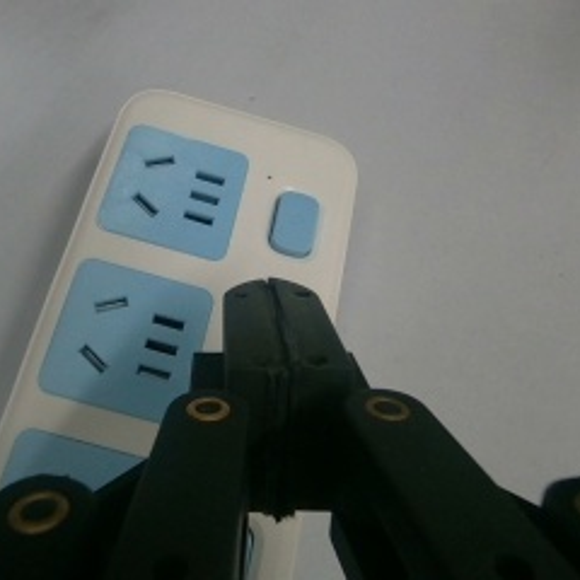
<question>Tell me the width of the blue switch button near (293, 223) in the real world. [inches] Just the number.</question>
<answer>0.4</answer>
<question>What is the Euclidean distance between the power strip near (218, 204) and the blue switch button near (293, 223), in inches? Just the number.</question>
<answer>0.8</answer>
